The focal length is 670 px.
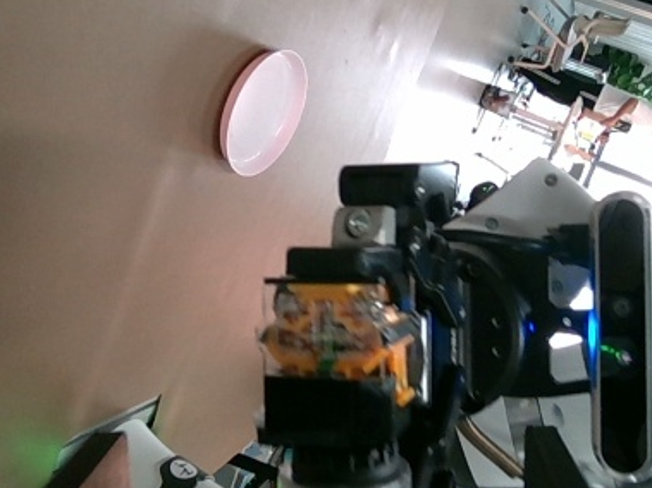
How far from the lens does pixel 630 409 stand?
0.223 meters

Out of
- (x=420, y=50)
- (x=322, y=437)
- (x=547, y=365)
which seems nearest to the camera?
(x=322, y=437)

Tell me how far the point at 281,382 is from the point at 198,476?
834 millimetres

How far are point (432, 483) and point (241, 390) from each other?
3.802 ft

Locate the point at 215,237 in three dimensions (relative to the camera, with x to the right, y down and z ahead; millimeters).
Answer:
(-157, -10, 980)

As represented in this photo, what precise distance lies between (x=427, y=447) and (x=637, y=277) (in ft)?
0.298

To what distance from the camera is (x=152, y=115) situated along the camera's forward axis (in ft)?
2.395

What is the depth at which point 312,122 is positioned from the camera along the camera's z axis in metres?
1.088

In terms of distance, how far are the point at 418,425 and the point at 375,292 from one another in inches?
2.16

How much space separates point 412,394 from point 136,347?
0.791m

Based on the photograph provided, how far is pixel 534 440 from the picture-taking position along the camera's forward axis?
5.55 inches

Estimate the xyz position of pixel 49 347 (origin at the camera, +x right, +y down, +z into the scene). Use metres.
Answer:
(-0.300, 0.112, 0.759)

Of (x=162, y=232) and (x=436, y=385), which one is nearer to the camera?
(x=436, y=385)

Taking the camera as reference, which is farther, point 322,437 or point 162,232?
point 162,232

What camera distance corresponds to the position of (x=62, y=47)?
58.1cm

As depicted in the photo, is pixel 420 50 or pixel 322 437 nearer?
pixel 322 437

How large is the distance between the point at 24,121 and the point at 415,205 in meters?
0.464

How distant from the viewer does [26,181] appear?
2.027 feet

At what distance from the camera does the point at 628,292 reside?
22.2 cm

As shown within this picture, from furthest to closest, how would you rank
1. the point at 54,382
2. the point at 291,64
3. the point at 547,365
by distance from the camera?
the point at 291,64
the point at 54,382
the point at 547,365

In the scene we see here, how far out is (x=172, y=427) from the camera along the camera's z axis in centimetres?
113.8

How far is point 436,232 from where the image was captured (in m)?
0.240

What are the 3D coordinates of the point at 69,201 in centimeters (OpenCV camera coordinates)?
(-25.4, -4.3, 68.1)
